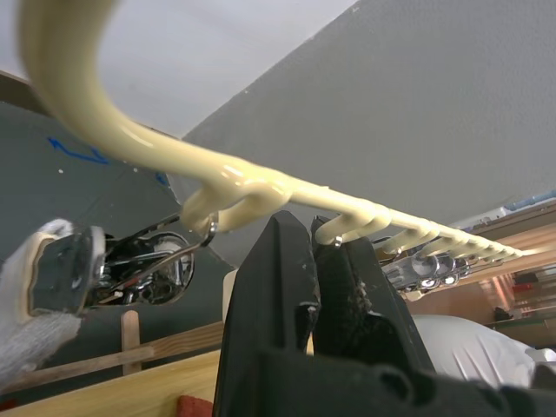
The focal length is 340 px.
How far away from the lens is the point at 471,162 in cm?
68.2

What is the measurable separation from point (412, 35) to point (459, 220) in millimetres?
412

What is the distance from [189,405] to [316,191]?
12.93 inches

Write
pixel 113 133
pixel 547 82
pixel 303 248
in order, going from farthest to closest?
pixel 547 82 > pixel 303 248 > pixel 113 133

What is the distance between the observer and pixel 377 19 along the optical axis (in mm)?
785

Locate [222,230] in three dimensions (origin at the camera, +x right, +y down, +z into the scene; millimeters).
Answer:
(-11, 5, 70)

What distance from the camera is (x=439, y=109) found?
28.32 inches

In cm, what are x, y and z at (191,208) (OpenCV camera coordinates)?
(-1.6, 0.0, 6.6)

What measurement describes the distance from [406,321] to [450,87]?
76.6cm

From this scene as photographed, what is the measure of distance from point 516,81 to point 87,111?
758mm

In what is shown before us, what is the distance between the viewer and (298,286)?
0.064 m

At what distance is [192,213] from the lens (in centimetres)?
6.6

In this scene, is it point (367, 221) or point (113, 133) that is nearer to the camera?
point (113, 133)

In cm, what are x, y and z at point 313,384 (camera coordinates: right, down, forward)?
(0.5, 2.5, 4.7)

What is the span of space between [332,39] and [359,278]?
92.9 cm

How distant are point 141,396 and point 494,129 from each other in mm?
712

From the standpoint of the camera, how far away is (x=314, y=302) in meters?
0.062

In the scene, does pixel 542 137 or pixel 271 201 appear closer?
pixel 271 201

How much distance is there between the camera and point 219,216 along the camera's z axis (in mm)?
68

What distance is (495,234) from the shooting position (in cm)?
43.5

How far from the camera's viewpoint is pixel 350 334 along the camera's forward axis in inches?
2.44

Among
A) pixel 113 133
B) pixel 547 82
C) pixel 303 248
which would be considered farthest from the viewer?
pixel 547 82

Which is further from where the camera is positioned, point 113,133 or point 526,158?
point 526,158
